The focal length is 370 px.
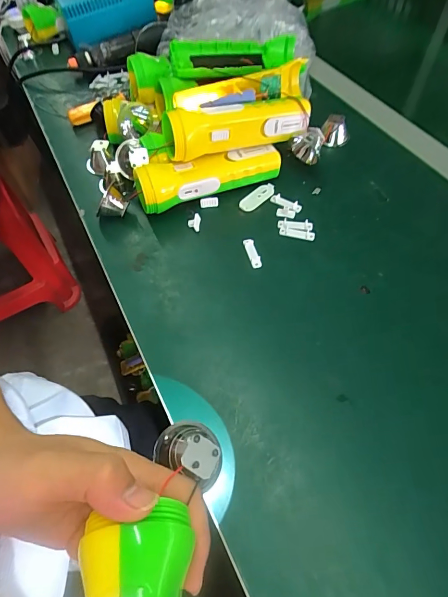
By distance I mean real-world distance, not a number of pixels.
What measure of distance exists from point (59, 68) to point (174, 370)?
56.8cm

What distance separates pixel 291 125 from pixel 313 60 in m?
0.273

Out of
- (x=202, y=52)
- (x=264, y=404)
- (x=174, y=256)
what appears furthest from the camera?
(x=202, y=52)

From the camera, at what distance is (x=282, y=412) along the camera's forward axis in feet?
0.988

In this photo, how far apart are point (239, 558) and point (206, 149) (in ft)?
1.205

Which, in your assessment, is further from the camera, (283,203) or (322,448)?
(283,203)

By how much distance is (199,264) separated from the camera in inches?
15.17

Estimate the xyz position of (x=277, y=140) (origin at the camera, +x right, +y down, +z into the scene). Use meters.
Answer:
(0.062, -0.183, 0.432)

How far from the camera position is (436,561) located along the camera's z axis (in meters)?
0.243

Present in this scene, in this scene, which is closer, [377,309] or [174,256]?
[377,309]

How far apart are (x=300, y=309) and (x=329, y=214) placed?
13.5 cm

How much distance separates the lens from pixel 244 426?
0.298m

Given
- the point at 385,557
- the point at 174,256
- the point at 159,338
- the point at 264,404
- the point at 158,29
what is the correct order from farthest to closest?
1. the point at 158,29
2. the point at 174,256
3. the point at 159,338
4. the point at 264,404
5. the point at 385,557

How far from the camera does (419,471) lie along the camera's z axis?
0.270m

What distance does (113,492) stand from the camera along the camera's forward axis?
15.7 cm

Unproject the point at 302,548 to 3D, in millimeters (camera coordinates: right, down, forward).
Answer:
(52, 166, 248)

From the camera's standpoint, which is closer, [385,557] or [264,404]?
[385,557]

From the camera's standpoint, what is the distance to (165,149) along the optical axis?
41.3cm

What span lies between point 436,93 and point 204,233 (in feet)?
4.111

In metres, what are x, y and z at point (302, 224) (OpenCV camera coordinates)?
(0.085, -0.081, 0.405)

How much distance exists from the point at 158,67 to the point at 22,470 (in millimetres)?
452

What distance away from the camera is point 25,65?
2.139 feet

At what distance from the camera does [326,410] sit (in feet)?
0.973
